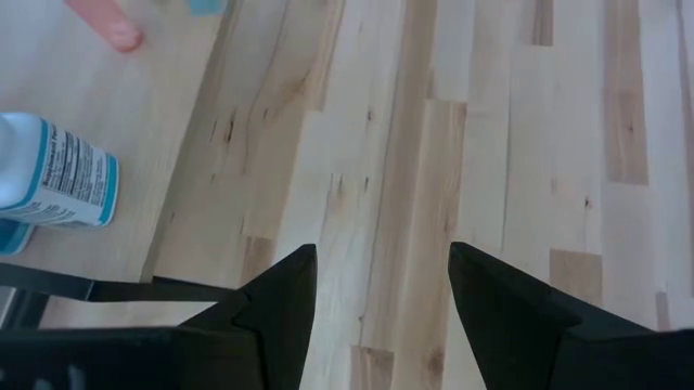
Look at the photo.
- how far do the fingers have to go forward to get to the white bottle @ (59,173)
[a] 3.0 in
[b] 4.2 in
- [a]
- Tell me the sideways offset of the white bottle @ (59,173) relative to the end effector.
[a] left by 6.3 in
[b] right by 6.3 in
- [a]
